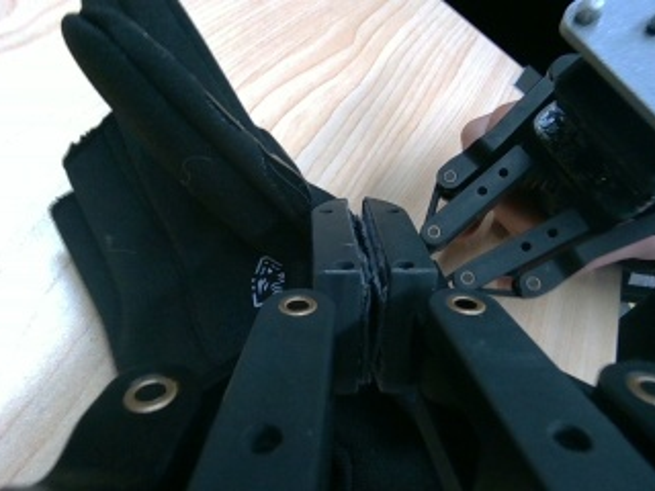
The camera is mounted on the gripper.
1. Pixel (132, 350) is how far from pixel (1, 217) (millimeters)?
That's roughly 68 mm.
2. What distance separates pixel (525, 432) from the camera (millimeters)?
Roughly 49 mm.
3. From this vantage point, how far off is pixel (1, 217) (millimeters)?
153 mm, roughly.
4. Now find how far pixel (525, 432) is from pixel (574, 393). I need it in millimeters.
roughly 11 mm
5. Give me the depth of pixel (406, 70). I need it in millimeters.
The depth is 309 mm.
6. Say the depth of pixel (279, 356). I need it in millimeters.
Somewhere near 64 mm.
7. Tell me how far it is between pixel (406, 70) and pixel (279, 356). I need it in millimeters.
It comes to 288 mm.
